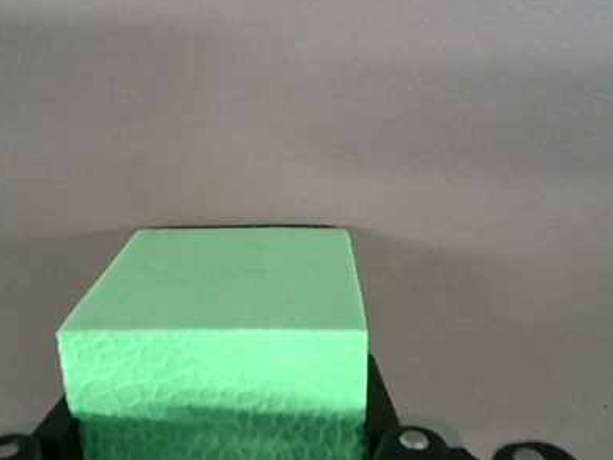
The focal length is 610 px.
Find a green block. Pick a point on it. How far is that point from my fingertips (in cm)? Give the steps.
Where the fingertips would meet: pixel (233, 377), depth ≈ 16.4 cm
Green block: pixel (215, 348), depth ≈ 11.9 cm
Forward = object depth - fingertip depth = 11.9 - 16.4 = -4.5 cm
Right of the fingertips ≈ -0.1 cm
Down from the fingertips ≈ -2.2 cm
Total distance = sqrt(forward^2 + right^2 + down^2) = sqrt((-4.5)^2 + (-0.1)^2 + (-2.2)^2) = 5.0 cm
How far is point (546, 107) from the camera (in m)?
0.17
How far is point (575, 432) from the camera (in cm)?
20.9
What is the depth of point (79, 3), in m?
0.16
